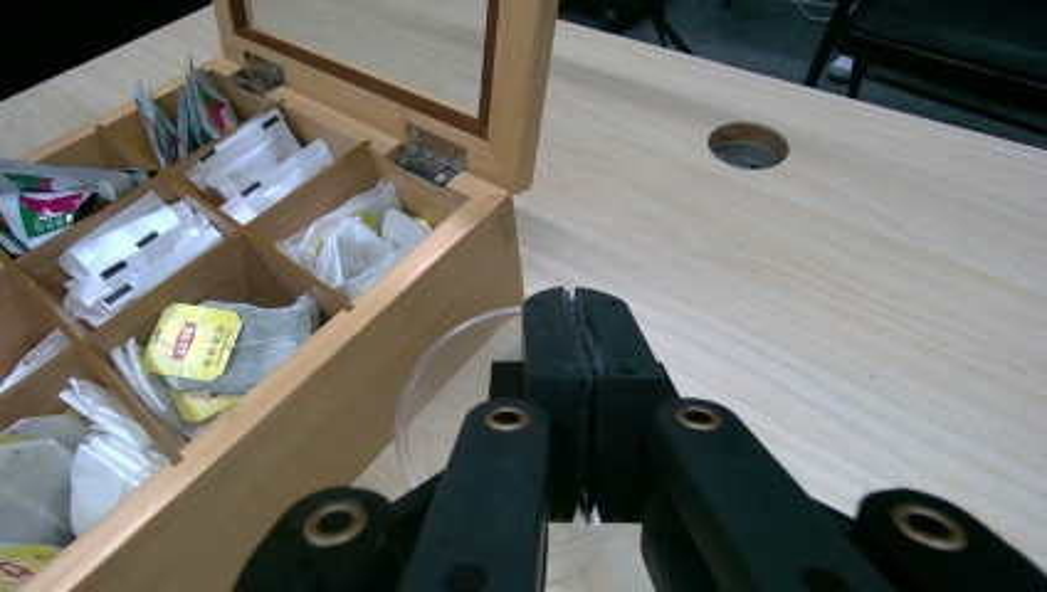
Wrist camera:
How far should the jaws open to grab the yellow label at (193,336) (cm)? Probably around 3.1 centimeters.
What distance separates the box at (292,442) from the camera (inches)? I'd estimate 7.3 inches.
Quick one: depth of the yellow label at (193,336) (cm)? Close to 20.4 centimeters.
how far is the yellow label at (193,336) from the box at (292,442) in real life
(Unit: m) Around 0.061 meters, point to point.
